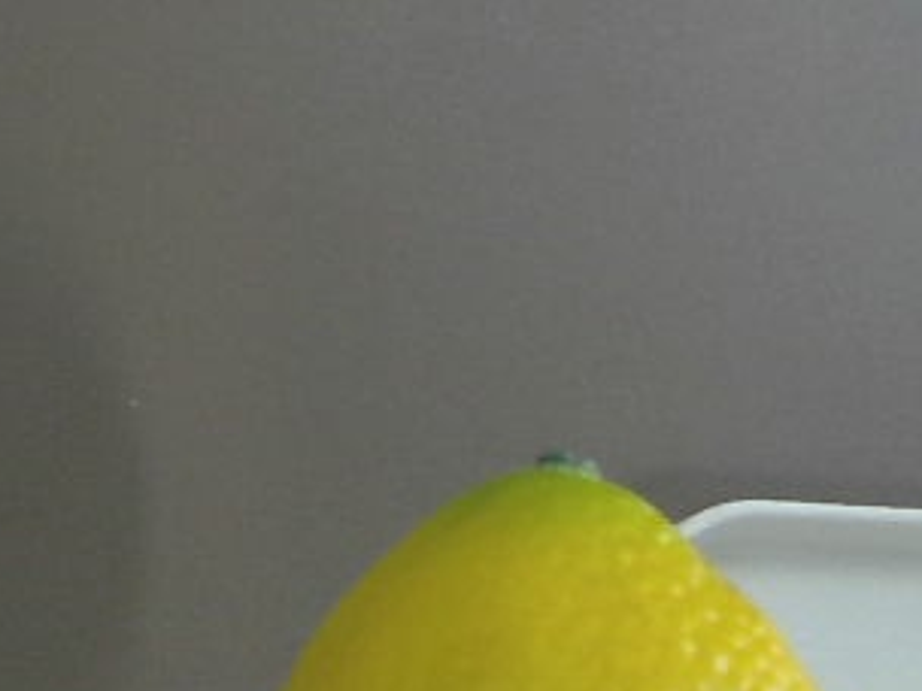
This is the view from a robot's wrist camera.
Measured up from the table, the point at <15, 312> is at 0.0 inches.
